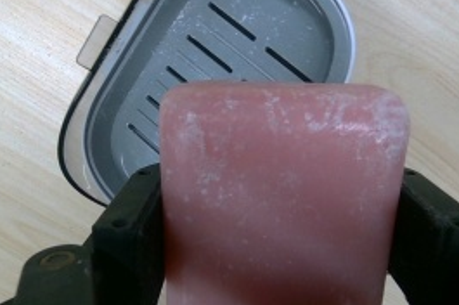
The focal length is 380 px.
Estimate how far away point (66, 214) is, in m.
0.224
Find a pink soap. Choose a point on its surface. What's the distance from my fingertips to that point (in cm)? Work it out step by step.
Where the fingertips would meet: pixel (269, 195), depth ≈ 11.2 cm
Pink soap: pixel (283, 153), depth ≈ 7.4 cm
Forward = object depth − fingertip depth = 7.4 − 11.2 = -3.8 cm
Right of the fingertips ≈ 0.0 cm
Down from the fingertips ≈ -1.1 cm
Straight-line distance = √(forward² + right² + down²) = √((-3.8)² + 0.0² + (-1.1)²) = 4.0 cm
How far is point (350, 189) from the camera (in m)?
0.076
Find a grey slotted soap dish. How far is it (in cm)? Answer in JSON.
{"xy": [236, 19], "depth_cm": 15.6}
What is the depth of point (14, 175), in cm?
21.8
